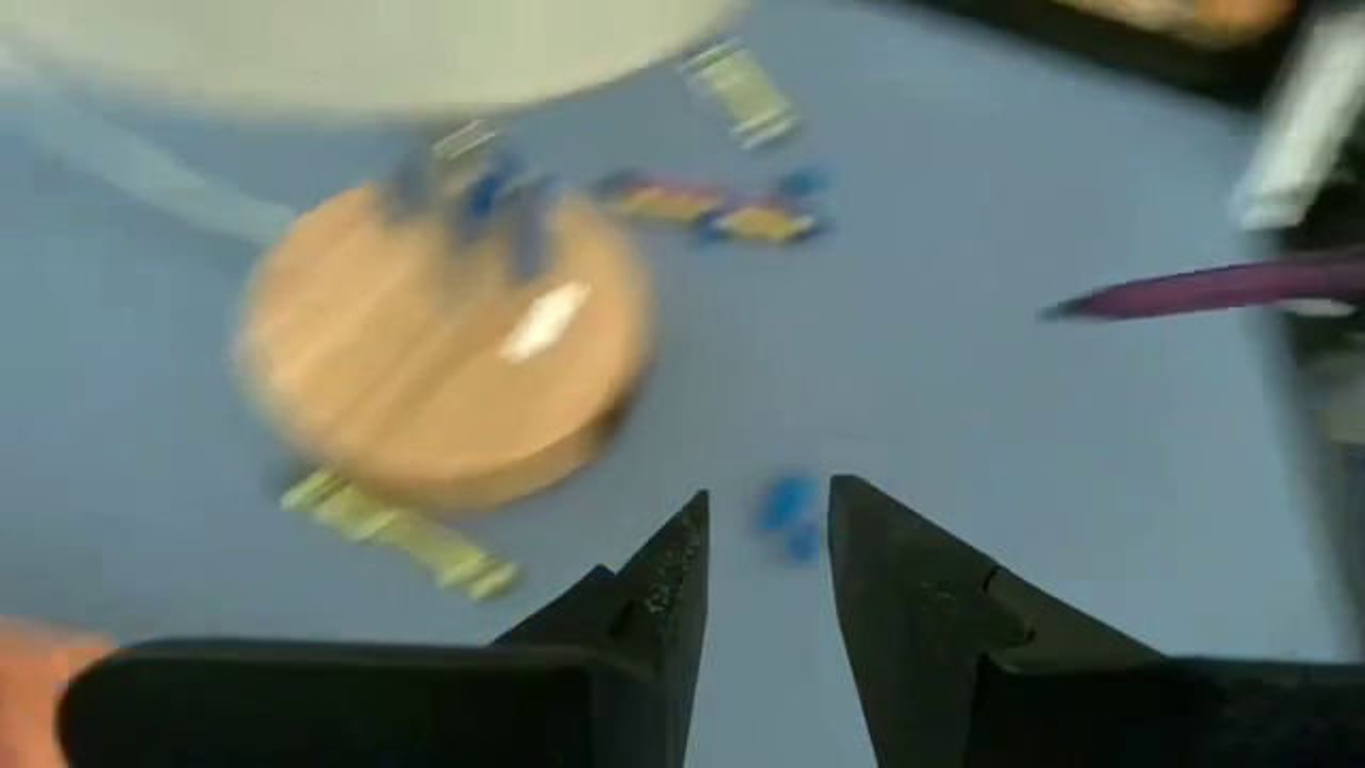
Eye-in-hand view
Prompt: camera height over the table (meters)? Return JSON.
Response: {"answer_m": 0.243}

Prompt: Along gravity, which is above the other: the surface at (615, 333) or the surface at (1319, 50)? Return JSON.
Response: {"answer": "surface at (1319, 50)"}

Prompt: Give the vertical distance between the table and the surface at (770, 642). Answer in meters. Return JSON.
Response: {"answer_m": 0.000}

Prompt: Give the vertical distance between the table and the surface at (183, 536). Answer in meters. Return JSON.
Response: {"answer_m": 0.000}

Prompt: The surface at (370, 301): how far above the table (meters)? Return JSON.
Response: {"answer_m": 0.032}

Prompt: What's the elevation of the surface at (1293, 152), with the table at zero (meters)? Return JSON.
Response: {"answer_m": 0.027}

